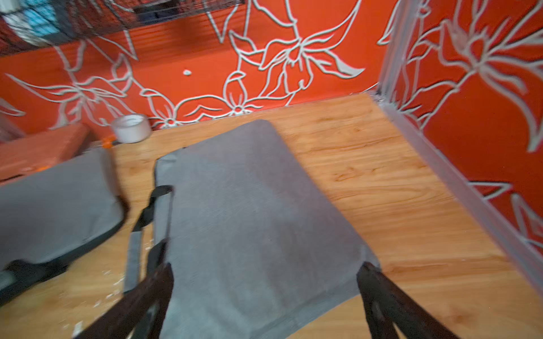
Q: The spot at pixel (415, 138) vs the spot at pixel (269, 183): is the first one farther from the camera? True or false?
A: True
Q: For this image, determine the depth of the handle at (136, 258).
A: 13.7 in
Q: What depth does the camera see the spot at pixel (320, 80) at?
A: 24.5 in
